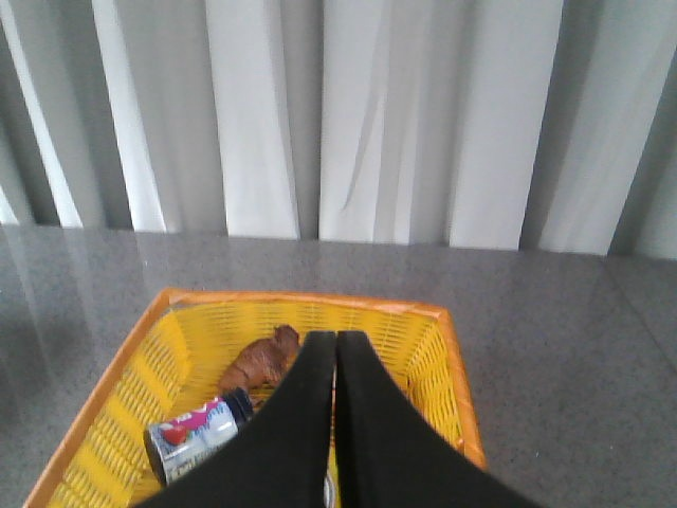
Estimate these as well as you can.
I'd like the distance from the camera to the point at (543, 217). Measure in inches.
About 29in
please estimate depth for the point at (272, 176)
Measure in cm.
About 69cm
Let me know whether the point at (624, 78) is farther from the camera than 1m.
No
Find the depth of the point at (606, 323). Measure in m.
About 0.61m
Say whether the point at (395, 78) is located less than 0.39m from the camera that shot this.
No
